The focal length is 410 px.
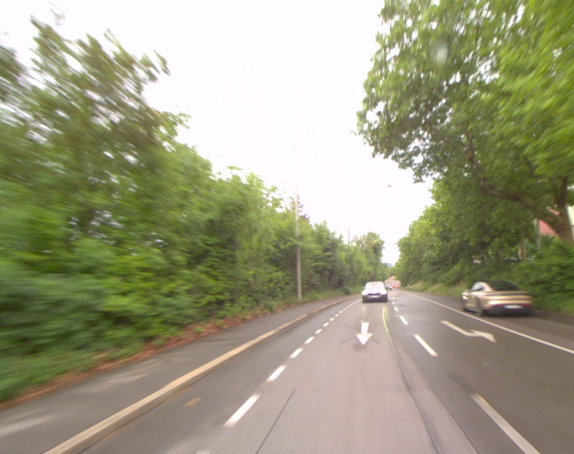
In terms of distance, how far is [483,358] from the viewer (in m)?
7.52

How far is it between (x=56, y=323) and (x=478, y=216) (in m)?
26.6

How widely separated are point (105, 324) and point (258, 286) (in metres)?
10.9

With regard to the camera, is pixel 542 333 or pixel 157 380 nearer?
pixel 157 380

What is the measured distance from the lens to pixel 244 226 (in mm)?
14707

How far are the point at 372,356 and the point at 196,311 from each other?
240 inches

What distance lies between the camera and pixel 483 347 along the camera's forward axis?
8688mm

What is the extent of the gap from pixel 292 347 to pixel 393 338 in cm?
279

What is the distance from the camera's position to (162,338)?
31.7 ft

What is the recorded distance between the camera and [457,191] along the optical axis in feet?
75.7

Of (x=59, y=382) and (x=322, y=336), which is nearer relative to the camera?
(x=59, y=382)

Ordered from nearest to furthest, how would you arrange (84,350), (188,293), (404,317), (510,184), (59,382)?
(59,382)
(84,350)
(188,293)
(404,317)
(510,184)

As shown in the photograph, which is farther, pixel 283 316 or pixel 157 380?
pixel 283 316

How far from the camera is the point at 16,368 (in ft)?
20.4

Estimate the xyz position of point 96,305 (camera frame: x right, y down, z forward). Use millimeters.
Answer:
(-3366, 1460, 7975)

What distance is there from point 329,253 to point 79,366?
3045 cm

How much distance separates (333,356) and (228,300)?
276 inches

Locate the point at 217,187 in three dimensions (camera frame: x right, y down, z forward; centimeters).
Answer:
(-222, -129, 1498)

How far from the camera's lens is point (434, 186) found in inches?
1338

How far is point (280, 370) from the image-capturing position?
7.61 meters

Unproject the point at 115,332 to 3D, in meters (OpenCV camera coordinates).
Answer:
(-3.36, 2.14, 8.69)

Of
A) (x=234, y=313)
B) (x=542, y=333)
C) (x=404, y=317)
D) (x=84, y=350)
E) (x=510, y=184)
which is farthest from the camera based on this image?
(x=510, y=184)

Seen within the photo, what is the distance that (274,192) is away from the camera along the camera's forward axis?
36490 mm
